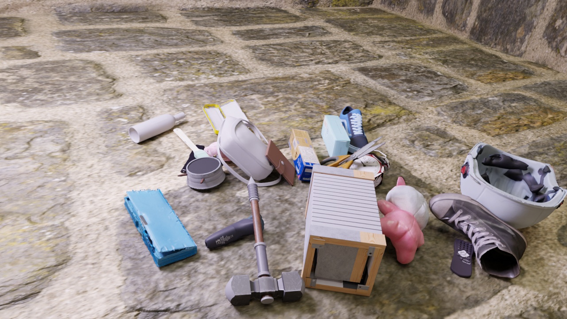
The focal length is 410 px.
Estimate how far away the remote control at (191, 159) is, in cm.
117.2
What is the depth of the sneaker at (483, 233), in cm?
94.0
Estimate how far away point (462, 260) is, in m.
0.938
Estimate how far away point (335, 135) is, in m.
1.280
